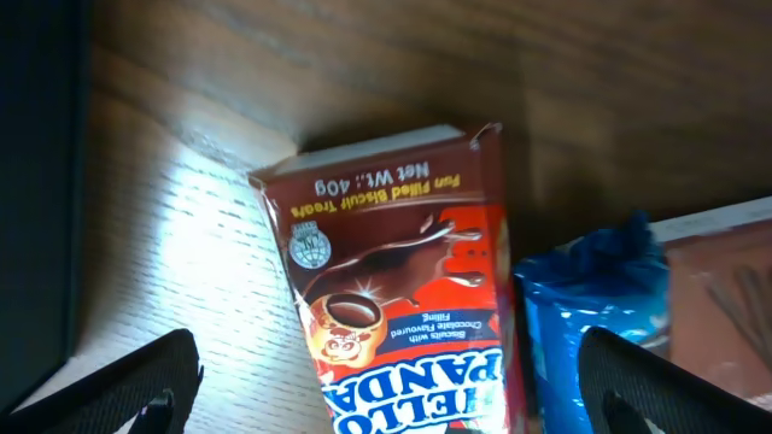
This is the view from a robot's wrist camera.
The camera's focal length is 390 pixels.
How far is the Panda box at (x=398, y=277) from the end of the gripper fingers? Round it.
2 cm
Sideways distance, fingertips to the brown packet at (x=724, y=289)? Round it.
11 cm right
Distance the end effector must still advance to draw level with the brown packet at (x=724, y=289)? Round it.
3 cm
